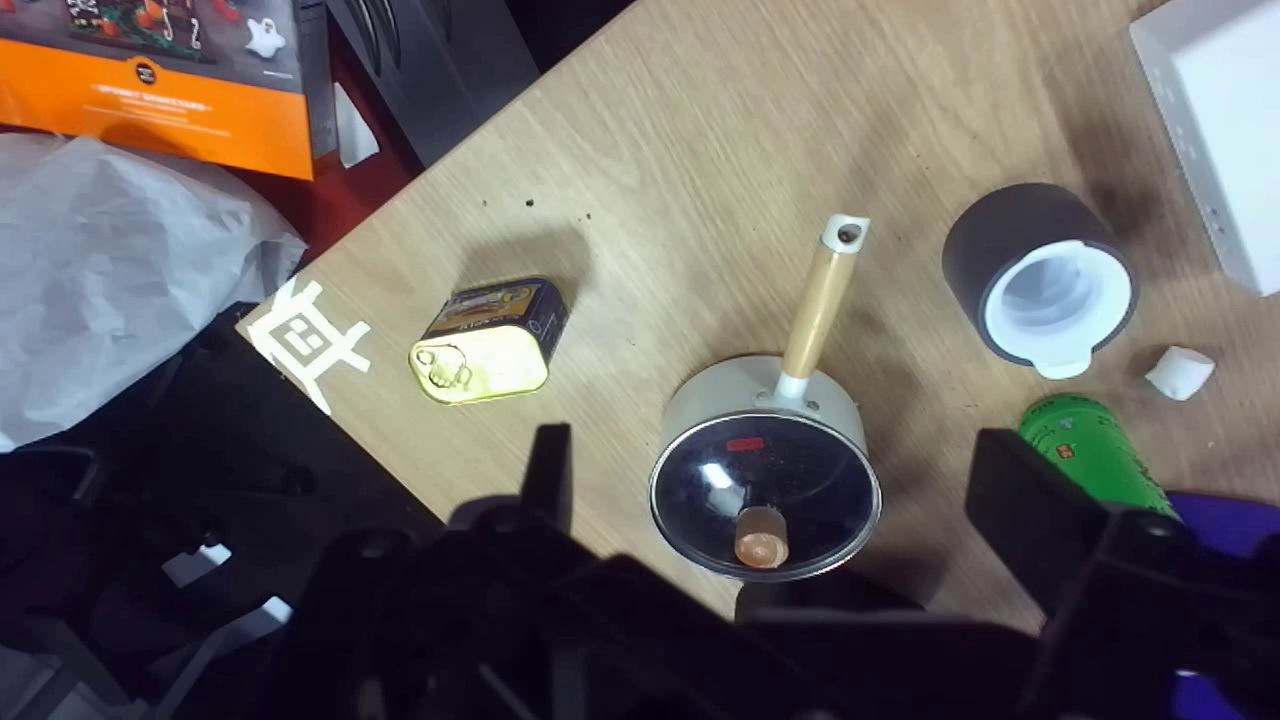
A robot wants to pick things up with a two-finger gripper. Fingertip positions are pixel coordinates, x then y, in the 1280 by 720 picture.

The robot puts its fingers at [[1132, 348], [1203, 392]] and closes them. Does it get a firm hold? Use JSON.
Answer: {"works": true}

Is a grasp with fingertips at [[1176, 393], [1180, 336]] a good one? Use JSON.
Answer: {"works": true}

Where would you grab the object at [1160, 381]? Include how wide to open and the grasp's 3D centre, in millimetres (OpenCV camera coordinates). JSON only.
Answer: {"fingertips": [[1141, 341], [1205, 390]], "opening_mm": 67, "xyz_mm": [384, 2, 528]}

